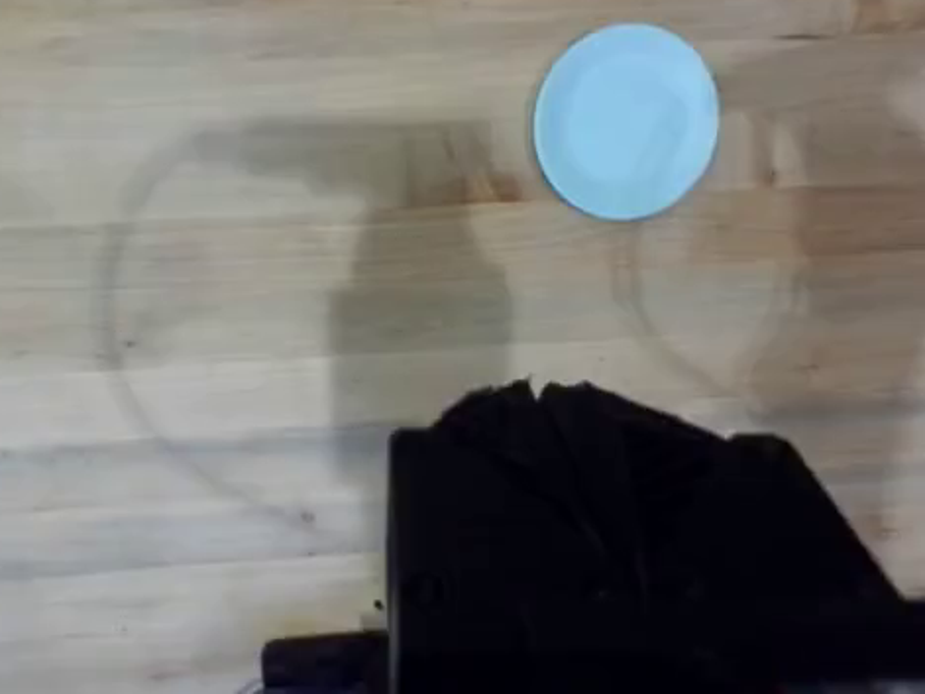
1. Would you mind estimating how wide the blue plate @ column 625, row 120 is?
Looks like 114 millimeters.
